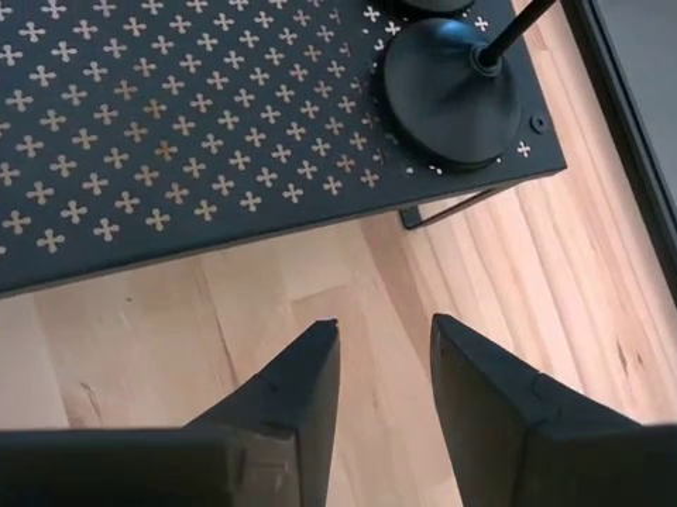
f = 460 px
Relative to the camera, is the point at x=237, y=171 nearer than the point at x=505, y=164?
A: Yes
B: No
A
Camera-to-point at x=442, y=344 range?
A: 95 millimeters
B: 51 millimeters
A
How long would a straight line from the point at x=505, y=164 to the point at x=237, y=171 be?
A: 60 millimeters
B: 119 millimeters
B
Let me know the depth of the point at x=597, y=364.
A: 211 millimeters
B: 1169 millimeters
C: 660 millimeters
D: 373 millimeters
D
